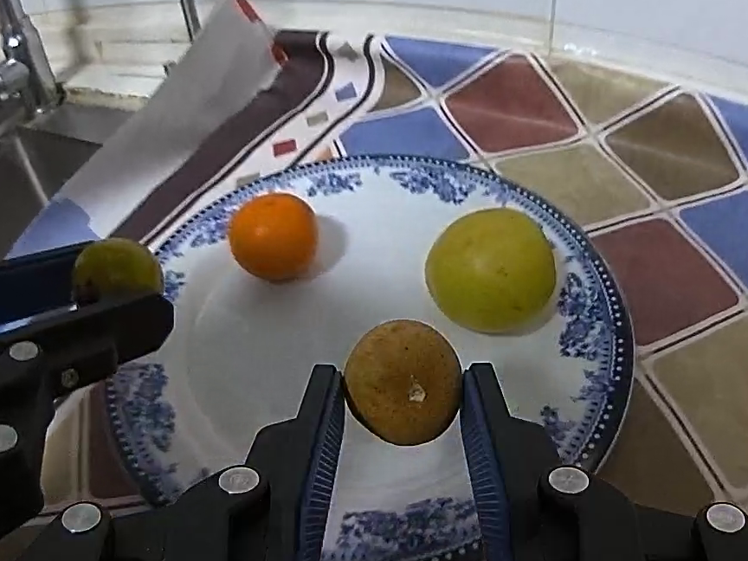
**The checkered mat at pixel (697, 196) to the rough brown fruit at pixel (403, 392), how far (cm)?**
They're about 24.9 centimetres apart.

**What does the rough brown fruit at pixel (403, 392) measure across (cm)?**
Probably around 2.6 centimetres.

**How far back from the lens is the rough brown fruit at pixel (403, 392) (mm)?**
108 millimetres or so.

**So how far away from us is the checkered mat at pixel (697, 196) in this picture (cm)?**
I'd say 27.8 centimetres.

